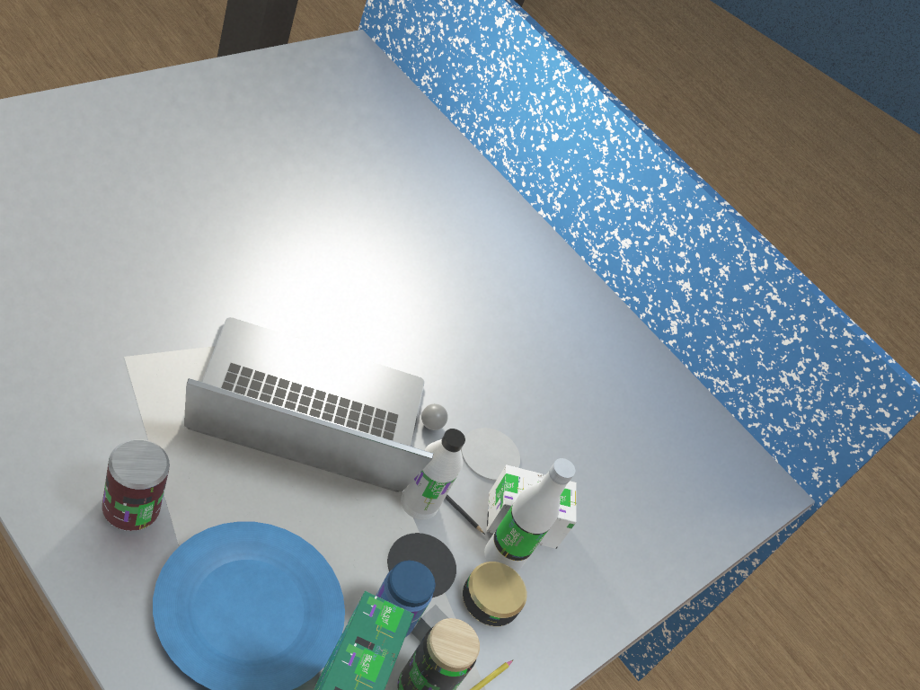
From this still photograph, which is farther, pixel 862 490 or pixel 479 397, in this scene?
pixel 862 490

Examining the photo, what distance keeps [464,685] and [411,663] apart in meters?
0.12

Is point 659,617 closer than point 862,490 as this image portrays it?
Yes

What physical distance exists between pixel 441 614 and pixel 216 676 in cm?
29.6

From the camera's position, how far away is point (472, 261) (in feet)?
6.45

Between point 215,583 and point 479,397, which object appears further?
point 479,397

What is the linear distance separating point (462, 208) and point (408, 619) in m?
1.00

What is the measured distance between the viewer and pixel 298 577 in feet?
4.76

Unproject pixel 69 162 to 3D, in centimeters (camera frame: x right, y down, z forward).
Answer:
(-64.4, -30.2, 181.1)

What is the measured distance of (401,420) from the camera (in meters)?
1.67

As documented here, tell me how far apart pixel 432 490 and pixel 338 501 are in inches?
5.48

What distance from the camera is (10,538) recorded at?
1.37 meters

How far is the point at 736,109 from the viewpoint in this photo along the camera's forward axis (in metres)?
4.04

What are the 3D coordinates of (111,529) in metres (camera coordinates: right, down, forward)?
(-0.450, 0.239, 1.419)

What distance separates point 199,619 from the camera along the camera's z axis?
4.506 feet

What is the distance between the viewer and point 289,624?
1407 mm

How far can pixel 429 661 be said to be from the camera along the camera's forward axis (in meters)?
1.31
